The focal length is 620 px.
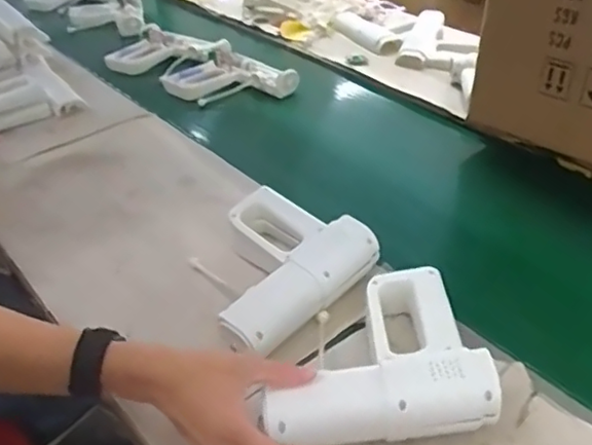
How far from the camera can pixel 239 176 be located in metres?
0.93

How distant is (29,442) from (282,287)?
0.66 metres

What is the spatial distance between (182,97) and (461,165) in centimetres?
57.9

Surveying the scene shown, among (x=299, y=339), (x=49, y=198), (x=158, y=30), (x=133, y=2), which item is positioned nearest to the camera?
(x=299, y=339)

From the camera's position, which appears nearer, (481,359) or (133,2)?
(481,359)

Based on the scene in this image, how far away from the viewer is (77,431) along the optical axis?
1022 mm

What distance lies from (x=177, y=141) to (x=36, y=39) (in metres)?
0.54

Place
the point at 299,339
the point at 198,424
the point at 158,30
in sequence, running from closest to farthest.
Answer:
the point at 198,424 < the point at 299,339 < the point at 158,30

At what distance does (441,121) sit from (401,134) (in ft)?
0.41

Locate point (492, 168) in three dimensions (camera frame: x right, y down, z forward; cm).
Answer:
(35.0, -9.7, 110.2)

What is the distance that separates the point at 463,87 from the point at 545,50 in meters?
0.32

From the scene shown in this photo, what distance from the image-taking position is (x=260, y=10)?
1.70 metres

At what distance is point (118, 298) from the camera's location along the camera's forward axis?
0.84m

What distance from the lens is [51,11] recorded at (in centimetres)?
194.6

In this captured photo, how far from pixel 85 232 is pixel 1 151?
32.5cm

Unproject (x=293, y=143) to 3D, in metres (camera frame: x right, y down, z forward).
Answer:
(-0.005, -0.174, 1.378)

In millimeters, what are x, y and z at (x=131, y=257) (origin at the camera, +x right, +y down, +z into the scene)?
(-226, 48, 861)

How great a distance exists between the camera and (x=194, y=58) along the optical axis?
138.0 centimetres

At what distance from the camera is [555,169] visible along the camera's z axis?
1015mm

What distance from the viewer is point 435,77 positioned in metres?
1.35

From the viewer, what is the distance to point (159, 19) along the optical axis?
7.058 ft

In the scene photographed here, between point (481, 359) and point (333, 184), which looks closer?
point (481, 359)

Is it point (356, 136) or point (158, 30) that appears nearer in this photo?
point (356, 136)
